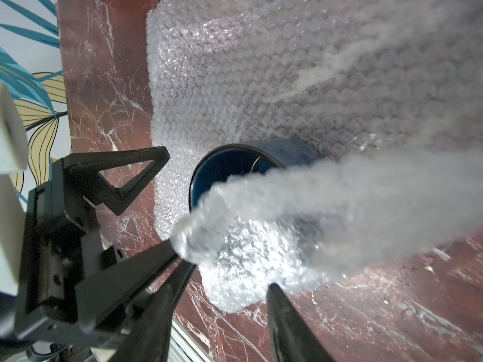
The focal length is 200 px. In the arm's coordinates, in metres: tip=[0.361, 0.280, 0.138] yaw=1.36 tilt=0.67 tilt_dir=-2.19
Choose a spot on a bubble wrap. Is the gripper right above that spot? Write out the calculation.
Bubble wrap: at (349, 76)
Where the gripper would land: (250, 262)
Error right in the picture ≈ 0.030 m
Error up in the picture ≈ 0.108 m
Picture right, in the arm's axes = (cos(yaw), sin(yaw)) = (cos(1.36), sin(1.36)) = (0.209, 0.978)
Picture up, in the arm's axes = (-sin(yaw), cos(yaw)) = (-0.978, 0.209)
Move = error right × picture right + error up × picture up = 0.030 × (0.209, 0.978) + 0.108 × (-0.978, 0.209) = (-0.099, 0.052) m
Target = tip + move = (0.361, 0.280) + (-0.099, 0.052) = (0.262, 0.332) m
Distance to move = √((-0.099)² + 0.052²) = 0.112 m
Lined up (within 0.02 m)? 0.112 ≥ 0.02, so no
